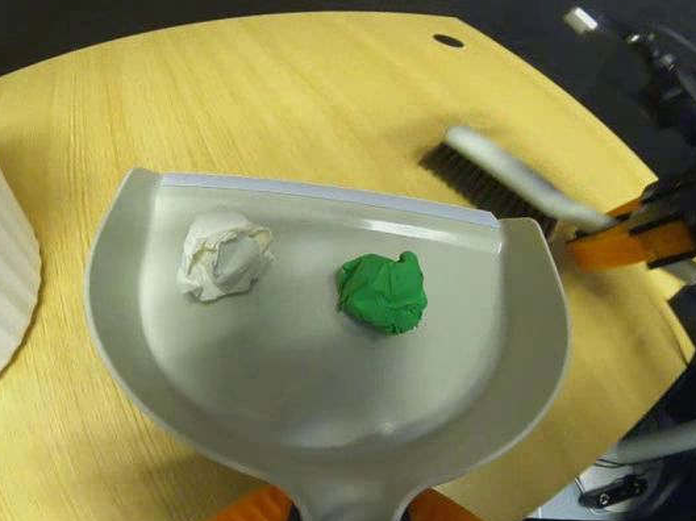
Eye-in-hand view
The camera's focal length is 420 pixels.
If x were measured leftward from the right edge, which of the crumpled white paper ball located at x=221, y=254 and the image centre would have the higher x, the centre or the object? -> The object
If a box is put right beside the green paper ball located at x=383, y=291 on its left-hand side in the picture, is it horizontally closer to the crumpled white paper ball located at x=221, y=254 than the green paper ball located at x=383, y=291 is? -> Yes
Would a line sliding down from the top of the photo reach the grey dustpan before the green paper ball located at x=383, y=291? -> No
